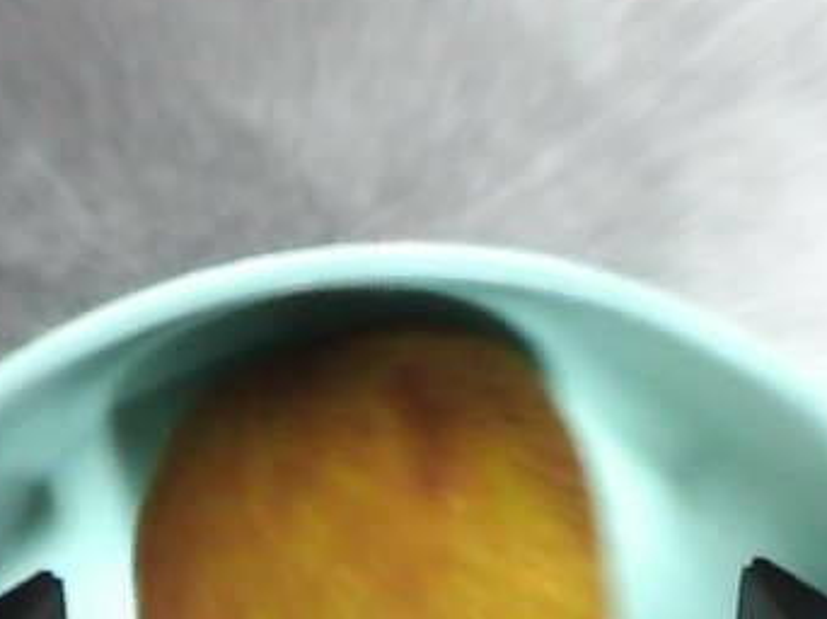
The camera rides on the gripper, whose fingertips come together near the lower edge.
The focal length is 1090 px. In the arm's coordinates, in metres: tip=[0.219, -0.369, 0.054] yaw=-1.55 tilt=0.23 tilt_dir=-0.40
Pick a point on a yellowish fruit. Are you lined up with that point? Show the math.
Yellowish fruit: at (378, 598)
Spot straight below the gripper: (416, 596)
Error right in the image ≈ -0.005 m
Error up in the image ≈ 0.003 m
Image right, in the arm's axes = (cos(yaw), sin(yaw)) = (cos(-1.55), sin(-1.55)) = (0.021, -1.000)
Image up, in the arm's axes = (-sin(yaw), cos(yaw)) = (1.000, 0.021)
Move = error right × image right + error up × image up = -0.005 × (0.021, -1.000) + 0.003 × (1.000, 0.021) = (0.003, 0.005) m
New position = tip + move = (0.219, -0.369) + (0.003, 0.005) = (0.222, -0.364) m
Distance to move = √(0.003² + 0.005²) = 0.006 m
Lined up (within 0.02 m)? 0.006 < 0.02, so yes
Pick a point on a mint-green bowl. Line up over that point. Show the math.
Mint-green bowl: at (753, 453)
Spot straight below the gripper: (416, 596)
Error right in the image ≈ 0.051 m
Error up in the image ≈ 0.008 m
Image right, in the arm's axes = (cos(yaw), sin(yaw)) = (cos(-1.55), sin(-1.55)) = (0.021, -1.000)
Image up, in the arm's axes = (-sin(yaw), cos(yaw)) = (1.000, 0.021)
Move = error right × image right + error up × image up = 0.051 × (0.021, -1.000) + 0.008 × (1.000, 0.021) = (0.009, -0.051) m
New position = tip + move = (0.219, -0.369) + (0.009, -0.051) = (0.228, -0.420) m
Distance to move = √(0.009² + (-0.051)²) = 0.052 m
Lined up to begin with (within 0.02 m)? 0.052 ≥ 0.02, so no
